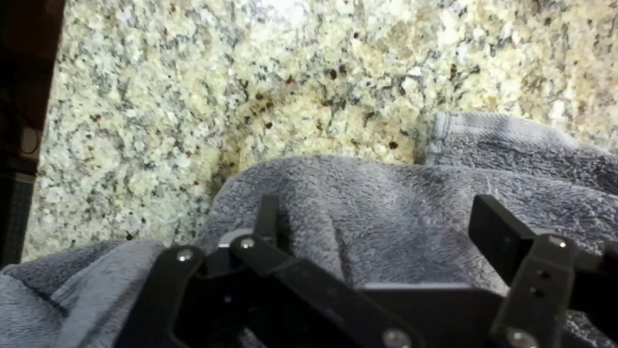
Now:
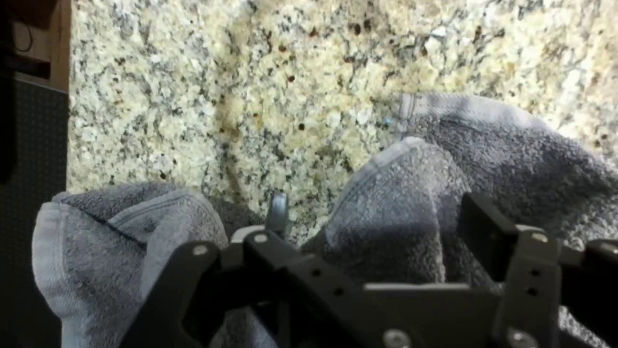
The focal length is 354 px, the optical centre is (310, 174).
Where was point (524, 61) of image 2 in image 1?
[505, 95]
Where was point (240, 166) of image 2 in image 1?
hidden
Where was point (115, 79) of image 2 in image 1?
[88, 136]
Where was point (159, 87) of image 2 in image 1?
[133, 141]
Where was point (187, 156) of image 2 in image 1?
[157, 213]
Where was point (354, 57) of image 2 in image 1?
[332, 100]
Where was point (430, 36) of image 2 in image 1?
[406, 77]
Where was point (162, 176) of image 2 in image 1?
[128, 237]
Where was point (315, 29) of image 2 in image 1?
[291, 76]
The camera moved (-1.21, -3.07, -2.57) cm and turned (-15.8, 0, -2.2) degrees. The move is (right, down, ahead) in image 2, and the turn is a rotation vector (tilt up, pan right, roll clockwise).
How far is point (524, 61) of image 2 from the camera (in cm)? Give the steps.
Same point in image 1: (505, 95)
Lens distortion: small
Corrected for the turn = (505, 95) rotated by (15.8, 0, 2.2) degrees = (531, -8)
Parallax in y = -8 - 61 = -69 px
Pixels from centre = -8 - 174 = -182 px
Depth = (focal length · move down - pixels from centre · move ahead) / parallax = (354 · (-3.07) - (-182) · (-2.57)) / (-69) = (-1086.78 - 467.74) / (-69) = -1554.52 / (-69) = 22.5 cm
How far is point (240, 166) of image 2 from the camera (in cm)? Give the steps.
Same point in image 1: hidden, so can't triangulate
Estimated depth ≈ 26.5 cm
